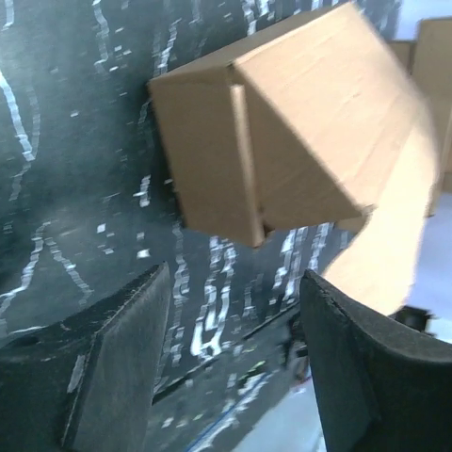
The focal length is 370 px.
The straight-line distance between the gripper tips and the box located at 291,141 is sixty-five millimetres.
